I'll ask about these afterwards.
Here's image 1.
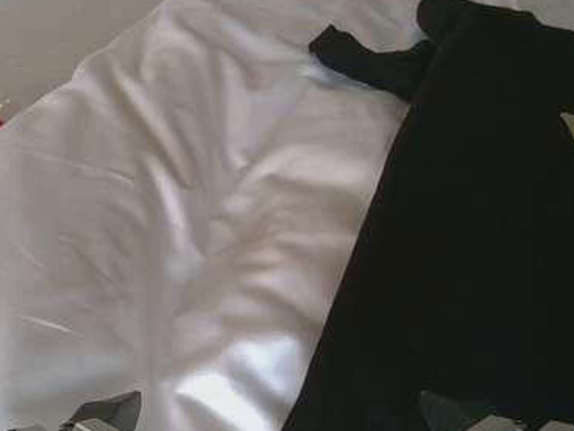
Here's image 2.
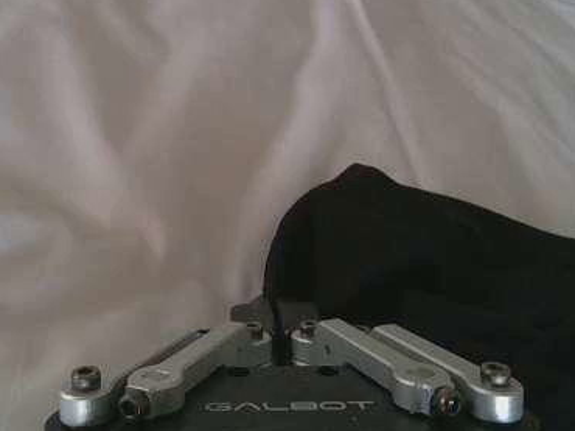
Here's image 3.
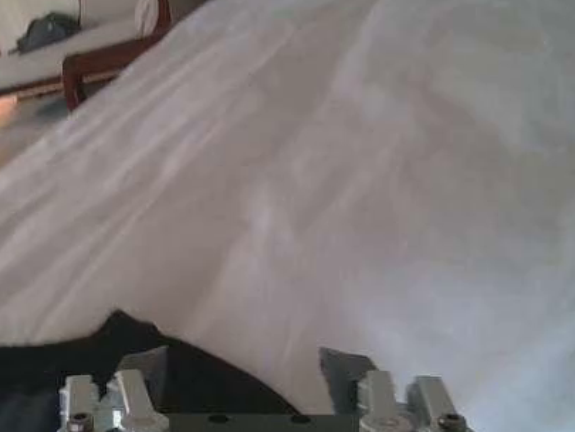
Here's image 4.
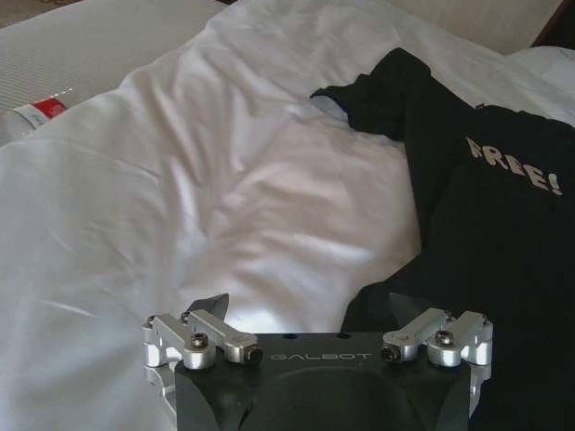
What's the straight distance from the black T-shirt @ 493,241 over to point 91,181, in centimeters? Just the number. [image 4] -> 36.6
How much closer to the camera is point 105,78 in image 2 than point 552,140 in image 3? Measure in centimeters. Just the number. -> 16.7
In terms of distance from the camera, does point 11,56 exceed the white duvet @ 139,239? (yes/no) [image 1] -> Yes.
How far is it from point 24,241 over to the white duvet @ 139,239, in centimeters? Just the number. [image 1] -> 6.3
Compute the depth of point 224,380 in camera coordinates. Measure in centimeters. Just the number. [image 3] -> 27.9
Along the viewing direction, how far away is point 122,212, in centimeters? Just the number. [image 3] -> 48.8
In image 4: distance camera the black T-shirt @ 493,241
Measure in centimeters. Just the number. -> 36.6
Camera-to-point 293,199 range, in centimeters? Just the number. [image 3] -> 43.8
